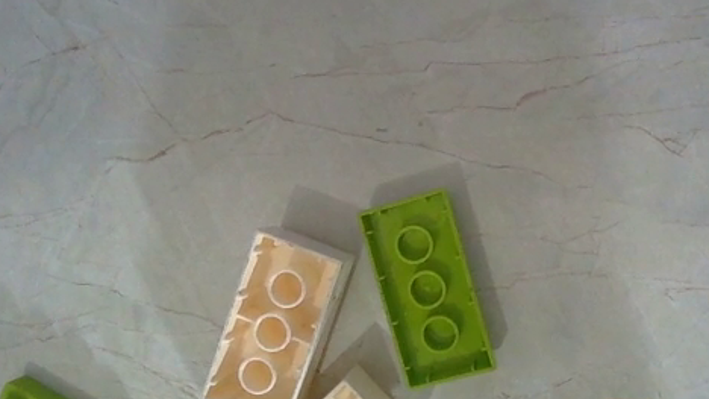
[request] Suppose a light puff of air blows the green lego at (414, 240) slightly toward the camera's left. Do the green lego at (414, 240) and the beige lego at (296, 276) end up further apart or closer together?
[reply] Closer together
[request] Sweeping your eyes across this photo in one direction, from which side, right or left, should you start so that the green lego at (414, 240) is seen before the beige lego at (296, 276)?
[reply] Right
